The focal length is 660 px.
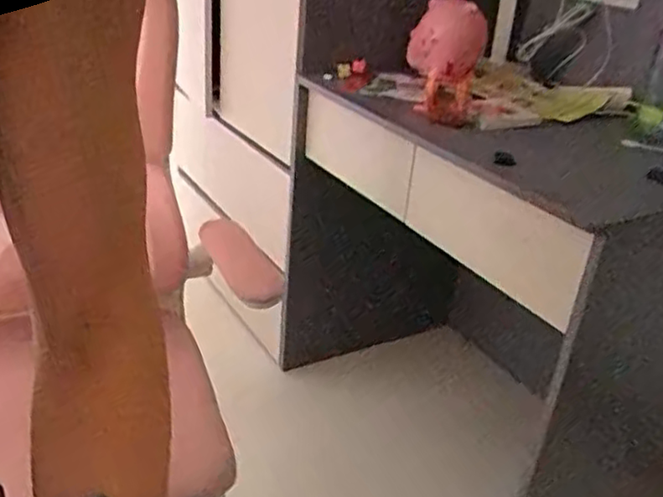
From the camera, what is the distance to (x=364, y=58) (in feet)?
5.043

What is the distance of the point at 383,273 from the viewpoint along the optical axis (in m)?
1.381

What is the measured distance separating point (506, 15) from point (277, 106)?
61.3 cm

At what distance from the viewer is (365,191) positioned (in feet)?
4.450

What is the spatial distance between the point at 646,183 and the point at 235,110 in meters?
0.931

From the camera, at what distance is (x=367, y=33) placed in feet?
5.018

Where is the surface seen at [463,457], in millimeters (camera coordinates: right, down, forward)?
(256, 403, 1282)

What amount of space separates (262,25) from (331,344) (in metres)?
0.763

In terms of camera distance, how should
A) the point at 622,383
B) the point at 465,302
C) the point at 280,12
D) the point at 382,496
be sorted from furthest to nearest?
the point at 280,12 → the point at 382,496 → the point at 465,302 → the point at 622,383

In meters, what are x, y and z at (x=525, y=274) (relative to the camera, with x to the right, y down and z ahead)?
(0.291, 0.039, 0.995)

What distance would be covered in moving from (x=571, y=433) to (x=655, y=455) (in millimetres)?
122

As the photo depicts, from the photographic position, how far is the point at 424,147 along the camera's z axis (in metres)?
1.174

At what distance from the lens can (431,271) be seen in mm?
1236

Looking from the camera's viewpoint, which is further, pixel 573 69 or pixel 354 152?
pixel 573 69

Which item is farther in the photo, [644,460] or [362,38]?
[362,38]

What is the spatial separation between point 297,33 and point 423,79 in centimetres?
29.3

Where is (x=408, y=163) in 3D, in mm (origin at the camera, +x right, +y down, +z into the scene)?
(143, -157, 1229)

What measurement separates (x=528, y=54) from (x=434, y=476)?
982 mm

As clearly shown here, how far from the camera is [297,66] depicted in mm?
1474

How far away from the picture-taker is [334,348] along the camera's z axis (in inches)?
62.69

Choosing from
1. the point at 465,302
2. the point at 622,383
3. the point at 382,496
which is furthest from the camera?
the point at 382,496

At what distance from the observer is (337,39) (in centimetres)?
151.0

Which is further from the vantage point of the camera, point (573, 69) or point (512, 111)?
point (573, 69)
